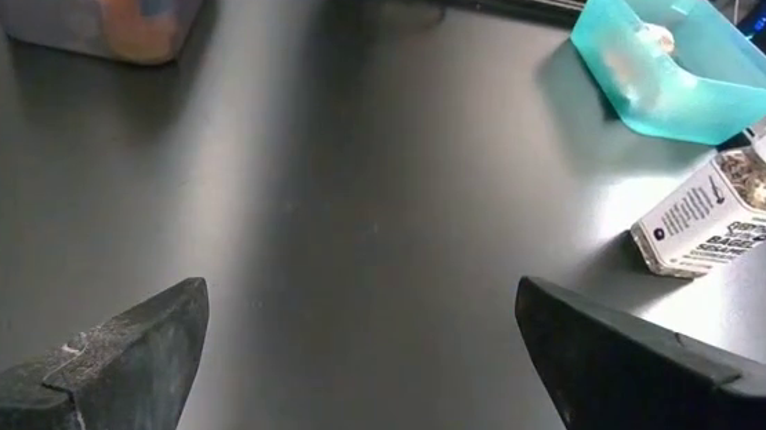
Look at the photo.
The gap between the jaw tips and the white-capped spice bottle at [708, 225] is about 27.1 centimeters.
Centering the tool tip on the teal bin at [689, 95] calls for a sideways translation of 29.0 centimeters to the right.
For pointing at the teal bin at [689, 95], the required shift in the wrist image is up.
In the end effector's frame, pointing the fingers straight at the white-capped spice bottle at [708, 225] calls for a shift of 21.8 centimeters to the right and 4.0 centimeters down.
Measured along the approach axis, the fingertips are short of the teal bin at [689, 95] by 29.2 centimeters.
